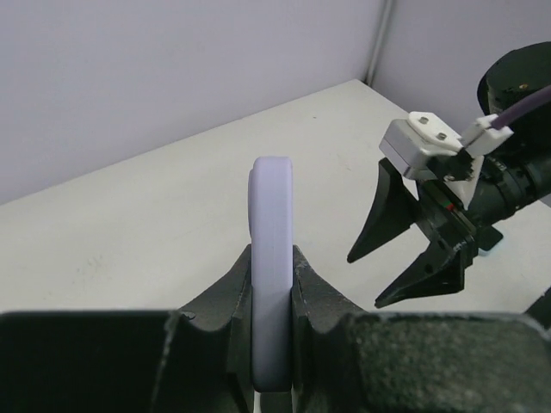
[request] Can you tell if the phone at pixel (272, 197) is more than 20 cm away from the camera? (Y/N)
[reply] N
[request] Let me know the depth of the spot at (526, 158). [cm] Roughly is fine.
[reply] Roughly 26 cm
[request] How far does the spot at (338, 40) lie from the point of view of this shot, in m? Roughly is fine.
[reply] Roughly 0.86 m
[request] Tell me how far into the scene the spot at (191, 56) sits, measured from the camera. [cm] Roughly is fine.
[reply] Roughly 66 cm
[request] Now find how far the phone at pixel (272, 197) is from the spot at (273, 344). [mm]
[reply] Roughly 43 mm
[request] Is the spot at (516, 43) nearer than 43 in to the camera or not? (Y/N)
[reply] Y
